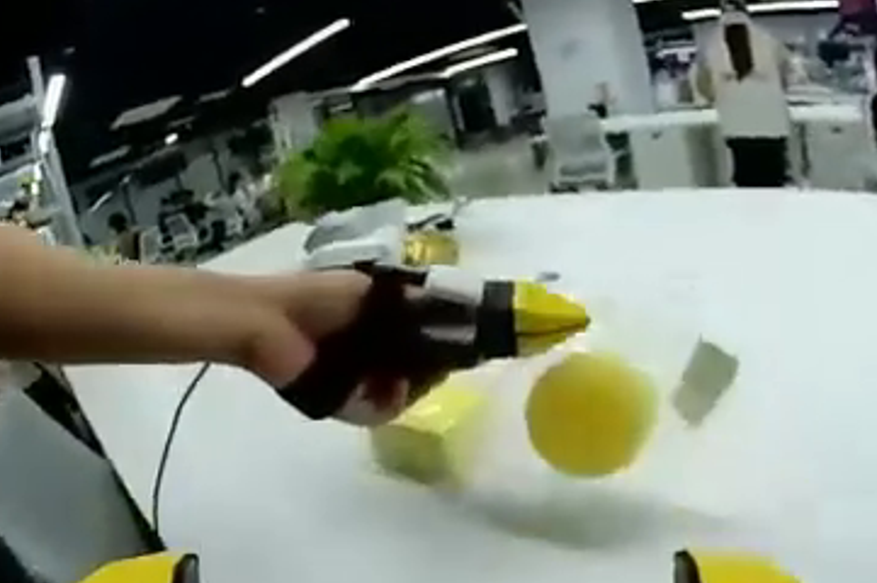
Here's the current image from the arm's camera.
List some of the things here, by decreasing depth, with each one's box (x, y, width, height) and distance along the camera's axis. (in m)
white office chair: [544, 114, 73, 78]; 3.288 m
green potted plant: [275, 109, 174, 110]; 0.936 m
yellow box: [403, 231, 56, 36]; 0.863 m
yellow box: [372, 374, 116, 109]; 0.374 m
yellow ball: [525, 352, 133, 124]; 0.271 m

